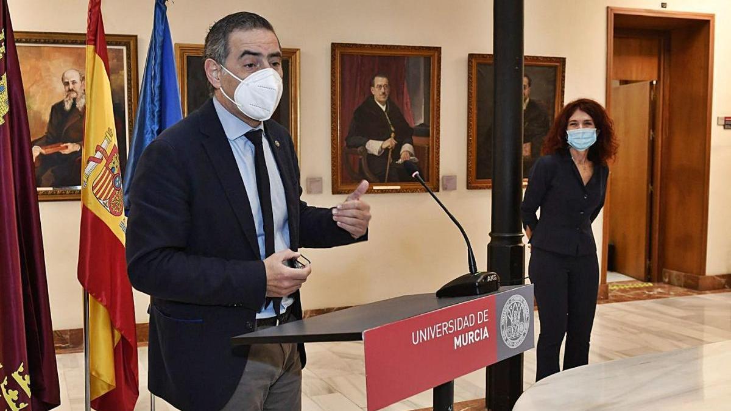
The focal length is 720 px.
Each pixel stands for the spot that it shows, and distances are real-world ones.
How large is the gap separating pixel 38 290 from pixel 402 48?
13.3 feet

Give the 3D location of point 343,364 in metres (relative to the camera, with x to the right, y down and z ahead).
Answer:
(-0.16, 1.16, 5.28)

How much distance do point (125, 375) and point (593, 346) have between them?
3651 millimetres

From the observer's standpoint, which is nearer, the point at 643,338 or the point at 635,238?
the point at 643,338

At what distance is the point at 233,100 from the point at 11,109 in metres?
1.44

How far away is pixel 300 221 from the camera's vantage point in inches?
89.4

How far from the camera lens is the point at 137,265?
5.98 ft

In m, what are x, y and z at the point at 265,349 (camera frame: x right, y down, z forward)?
(-0.28, 0.40, 2.00)

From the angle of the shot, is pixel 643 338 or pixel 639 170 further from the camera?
pixel 639 170

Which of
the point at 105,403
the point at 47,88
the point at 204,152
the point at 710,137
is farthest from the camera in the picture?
the point at 710,137

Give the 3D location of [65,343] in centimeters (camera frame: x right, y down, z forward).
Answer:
(-230, 106, 555)

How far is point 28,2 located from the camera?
17.5 ft

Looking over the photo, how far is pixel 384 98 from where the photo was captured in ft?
20.6

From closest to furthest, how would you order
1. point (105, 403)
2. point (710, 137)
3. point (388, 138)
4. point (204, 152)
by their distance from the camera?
point (204, 152)
point (105, 403)
point (388, 138)
point (710, 137)

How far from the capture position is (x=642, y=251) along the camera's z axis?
842cm

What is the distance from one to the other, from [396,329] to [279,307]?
70 cm

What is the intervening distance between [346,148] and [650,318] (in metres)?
3.20

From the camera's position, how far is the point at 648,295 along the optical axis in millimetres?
7691

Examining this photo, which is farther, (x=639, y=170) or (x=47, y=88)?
(x=639, y=170)

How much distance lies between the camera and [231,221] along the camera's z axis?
1927 mm

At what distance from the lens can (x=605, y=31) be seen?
23.3ft

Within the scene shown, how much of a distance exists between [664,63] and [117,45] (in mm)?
5884

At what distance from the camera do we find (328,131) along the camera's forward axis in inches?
243
